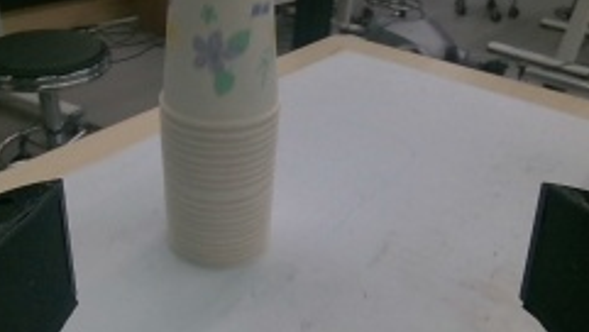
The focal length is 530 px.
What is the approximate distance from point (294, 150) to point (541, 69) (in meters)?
2.428

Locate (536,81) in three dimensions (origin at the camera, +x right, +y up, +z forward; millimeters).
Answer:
(1025, 356, 2378)

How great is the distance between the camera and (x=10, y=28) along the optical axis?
2410mm

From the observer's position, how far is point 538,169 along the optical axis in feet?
1.661

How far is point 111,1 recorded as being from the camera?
2775 millimetres

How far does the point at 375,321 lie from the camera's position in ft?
1.051

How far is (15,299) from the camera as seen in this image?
7.5cm

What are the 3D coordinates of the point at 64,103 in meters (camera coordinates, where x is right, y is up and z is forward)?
(-0.820, 0.222, 1.833)

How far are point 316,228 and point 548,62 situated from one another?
2.604 meters

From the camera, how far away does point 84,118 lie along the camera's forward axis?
184.2cm

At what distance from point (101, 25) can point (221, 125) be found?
278.0cm

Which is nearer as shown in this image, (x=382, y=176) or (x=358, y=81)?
(x=382, y=176)

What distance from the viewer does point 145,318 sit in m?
0.299

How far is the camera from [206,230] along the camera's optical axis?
1.073ft

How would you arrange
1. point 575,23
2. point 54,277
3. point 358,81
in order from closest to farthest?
point 54,277, point 358,81, point 575,23

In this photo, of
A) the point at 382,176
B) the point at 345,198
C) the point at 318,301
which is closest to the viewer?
the point at 318,301

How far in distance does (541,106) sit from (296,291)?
44.1 cm

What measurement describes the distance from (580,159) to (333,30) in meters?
2.276

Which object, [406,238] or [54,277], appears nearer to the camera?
[54,277]

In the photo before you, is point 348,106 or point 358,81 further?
point 358,81

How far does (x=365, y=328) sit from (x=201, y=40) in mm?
189

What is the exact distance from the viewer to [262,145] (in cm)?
31.1

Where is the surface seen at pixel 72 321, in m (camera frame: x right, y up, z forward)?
(-0.128, -0.090, 0.290)
